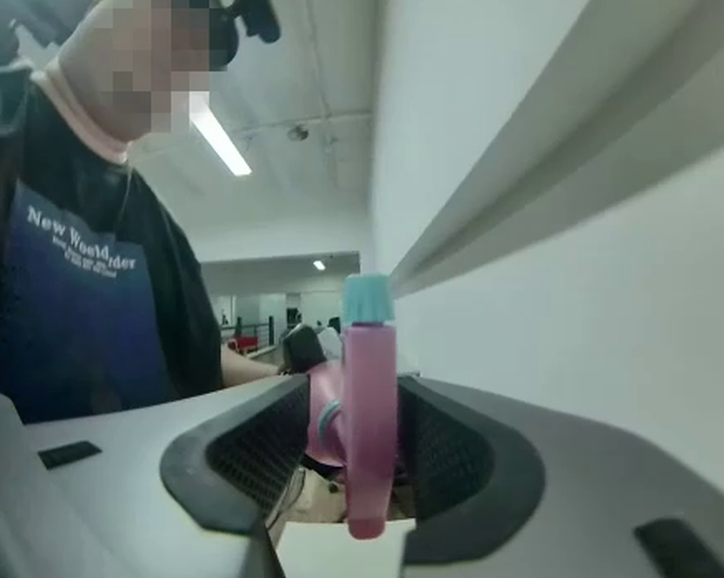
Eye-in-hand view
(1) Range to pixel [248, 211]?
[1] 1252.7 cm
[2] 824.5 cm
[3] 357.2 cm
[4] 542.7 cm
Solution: [3]
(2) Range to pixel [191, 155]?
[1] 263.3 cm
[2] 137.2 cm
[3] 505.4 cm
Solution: [1]
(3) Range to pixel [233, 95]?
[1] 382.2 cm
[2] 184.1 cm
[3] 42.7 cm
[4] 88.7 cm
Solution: [2]
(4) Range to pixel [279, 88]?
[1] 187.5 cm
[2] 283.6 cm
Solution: [1]
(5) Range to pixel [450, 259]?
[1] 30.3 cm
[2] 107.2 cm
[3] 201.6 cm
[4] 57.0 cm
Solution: [2]
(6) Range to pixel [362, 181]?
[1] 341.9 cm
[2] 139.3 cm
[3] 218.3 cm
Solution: [1]
